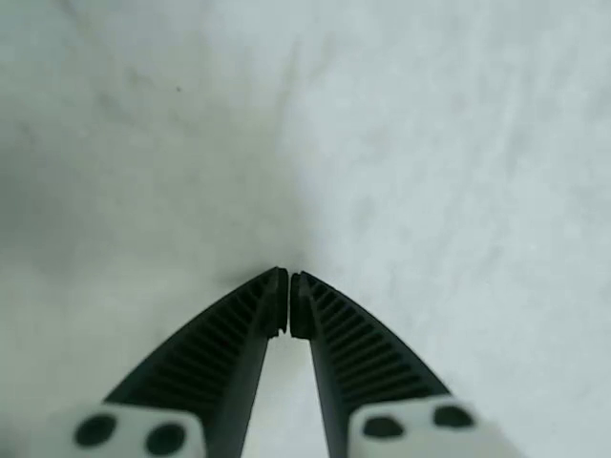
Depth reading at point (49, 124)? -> roughly 11.4 centimeters
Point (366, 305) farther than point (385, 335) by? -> roughly 3.6 centimeters
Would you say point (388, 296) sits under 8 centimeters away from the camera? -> no
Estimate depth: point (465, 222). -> roughly 12.7 centimeters
